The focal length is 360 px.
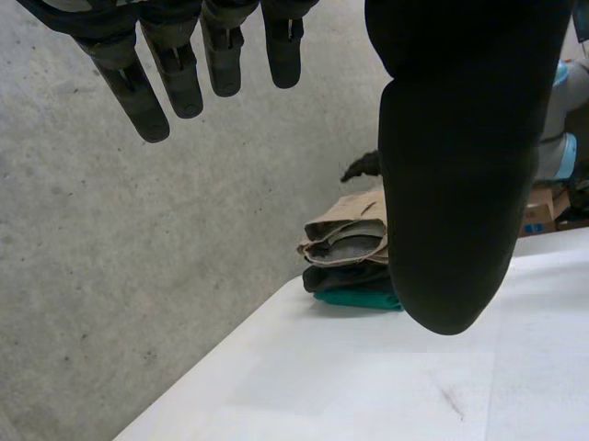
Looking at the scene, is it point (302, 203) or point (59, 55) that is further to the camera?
point (302, 203)

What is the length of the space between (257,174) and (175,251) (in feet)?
1.123

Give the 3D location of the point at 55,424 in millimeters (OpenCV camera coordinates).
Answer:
(-352, 297, 527)

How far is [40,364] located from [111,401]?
0.129 m

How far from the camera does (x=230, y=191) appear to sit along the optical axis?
2.940 feet

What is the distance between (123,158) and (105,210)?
11.4 cm

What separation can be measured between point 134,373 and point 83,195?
32.4 centimetres

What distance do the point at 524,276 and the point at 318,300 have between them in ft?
1.248

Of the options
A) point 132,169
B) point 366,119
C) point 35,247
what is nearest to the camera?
point 35,247

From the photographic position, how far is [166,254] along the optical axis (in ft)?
2.375

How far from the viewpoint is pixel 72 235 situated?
0.596m

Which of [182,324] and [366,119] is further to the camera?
[366,119]

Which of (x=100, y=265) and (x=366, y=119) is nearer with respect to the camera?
(x=100, y=265)

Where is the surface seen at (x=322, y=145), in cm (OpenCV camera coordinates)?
(9.6, -27.7, 128.1)

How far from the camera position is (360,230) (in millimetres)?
582

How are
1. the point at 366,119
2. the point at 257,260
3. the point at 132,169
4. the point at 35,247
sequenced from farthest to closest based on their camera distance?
the point at 366,119
the point at 257,260
the point at 132,169
the point at 35,247

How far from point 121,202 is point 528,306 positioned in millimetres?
680

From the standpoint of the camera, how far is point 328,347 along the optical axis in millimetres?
568

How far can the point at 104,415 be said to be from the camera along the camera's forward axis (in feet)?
1.895

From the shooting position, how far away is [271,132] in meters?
1.070

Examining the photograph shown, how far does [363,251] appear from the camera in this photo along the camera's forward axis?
586 millimetres

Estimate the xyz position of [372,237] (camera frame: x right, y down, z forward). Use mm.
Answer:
(123, 22, 580)

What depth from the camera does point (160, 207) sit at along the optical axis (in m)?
0.735
